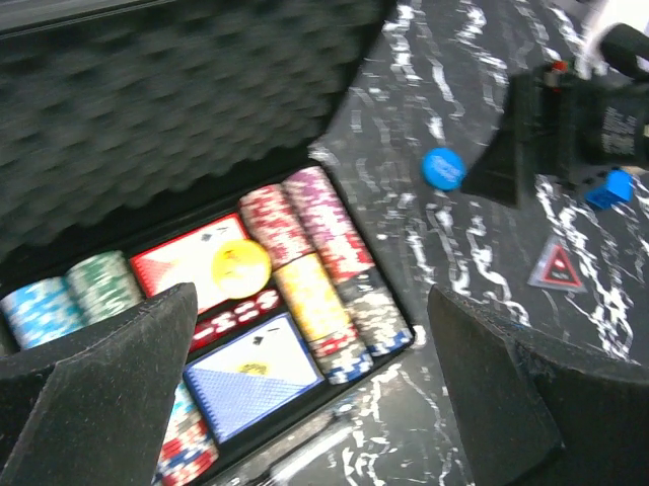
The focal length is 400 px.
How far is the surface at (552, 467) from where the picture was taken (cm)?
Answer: 7.6 cm.
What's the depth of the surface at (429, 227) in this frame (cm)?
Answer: The depth is 43.1 cm.
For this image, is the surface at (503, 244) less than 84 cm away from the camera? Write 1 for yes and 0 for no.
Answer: 1
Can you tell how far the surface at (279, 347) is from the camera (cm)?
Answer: I'd say 32.8 cm.
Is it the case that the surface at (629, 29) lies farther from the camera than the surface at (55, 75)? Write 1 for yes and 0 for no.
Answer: 1
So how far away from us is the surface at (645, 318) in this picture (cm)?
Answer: Somewhere near 48.0 cm.
